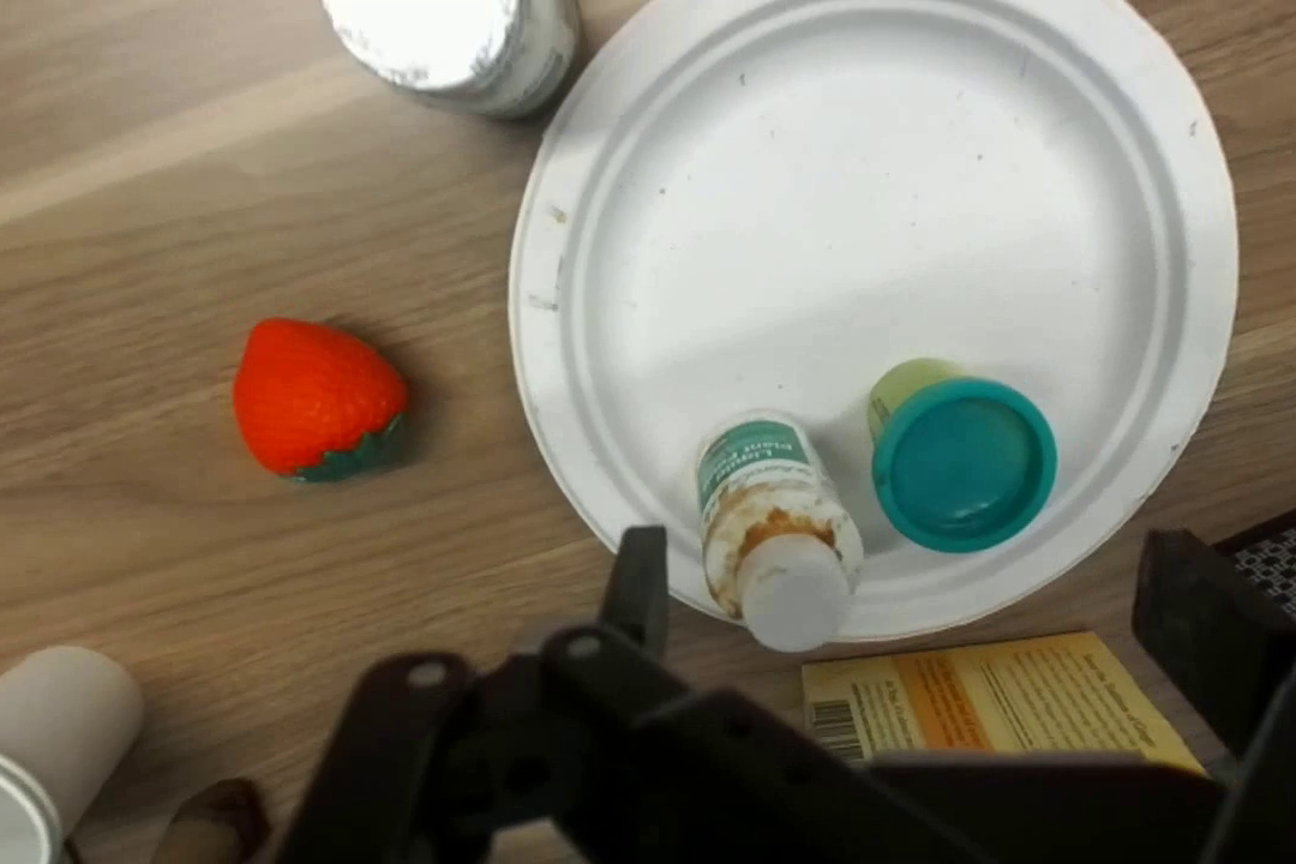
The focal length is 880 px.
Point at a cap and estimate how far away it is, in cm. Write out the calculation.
Position in the image: (791, 577)
Edge pixels: (786, 534), (805, 649)
Size in the image = √((805 − 786)² + (649 − 534)²) = 117 px
Physical size ≈ 2.8 cm
Distance = focal length × physical size / size in the image = 880 × 2.8 / 117 = 21.1 cm
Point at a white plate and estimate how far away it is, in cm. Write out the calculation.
Position in the image: (861, 184)
Edge pixels: (511, 320), (1231, 320)
Size in the image = 1231 − 511 = 720 px
Physical size ≈ 21.7 cm
Distance = focal length × physical size / size in the image = 880 × 21.7 / 720 = 26.5 cm
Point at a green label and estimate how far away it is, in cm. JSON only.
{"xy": [765, 439], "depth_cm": 26.3}
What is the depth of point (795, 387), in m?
0.291
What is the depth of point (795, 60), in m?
0.254
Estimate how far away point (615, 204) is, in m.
0.259
